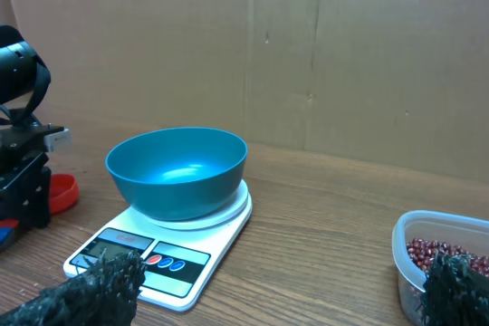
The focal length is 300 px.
Query: Does the blue bowl near x=176, y=167 have a width larger than 10 centimeters? Answer yes or no.
Result: Yes.
Query: how far is it the blue bowl near x=176, y=167 to the white scale near x=182, y=247
A rough figure will do.
Result: 15 centimeters.
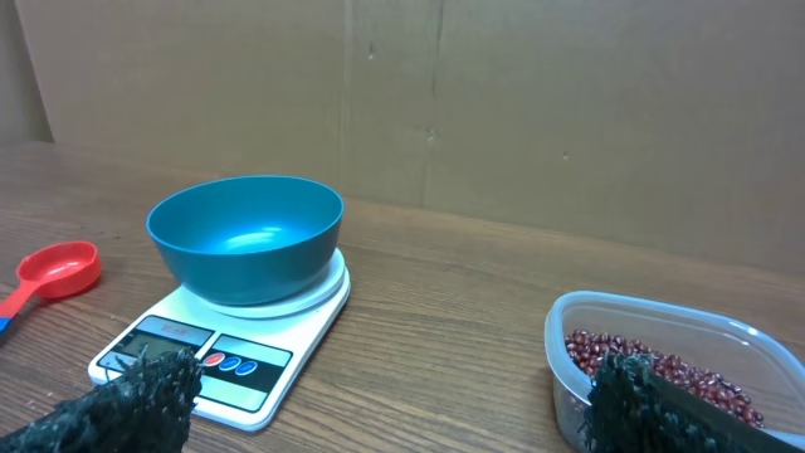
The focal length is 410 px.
Query: how far is it the red scoop near x=59, y=271 to the white scale near x=253, y=344
A rough figure will do.
Result: 26 centimeters.
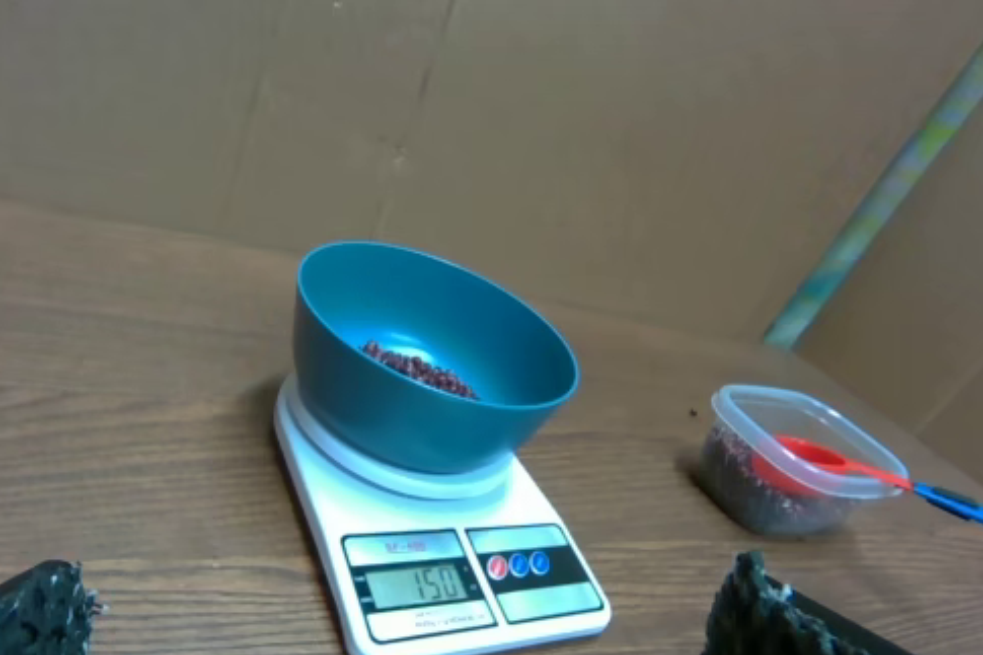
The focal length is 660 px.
Query: how far is it the blue bowl near x=388, y=295 to the white scale near x=459, y=574
A rough figure will do.
Result: 19 centimeters.
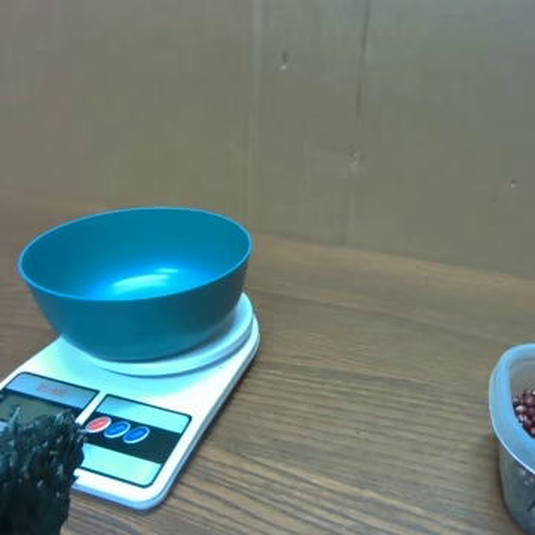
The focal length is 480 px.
Query: how far is it the blue bowl near x=134, y=272 to the white scale near x=144, y=406
A rough figure will do.
Result: 15 centimeters.
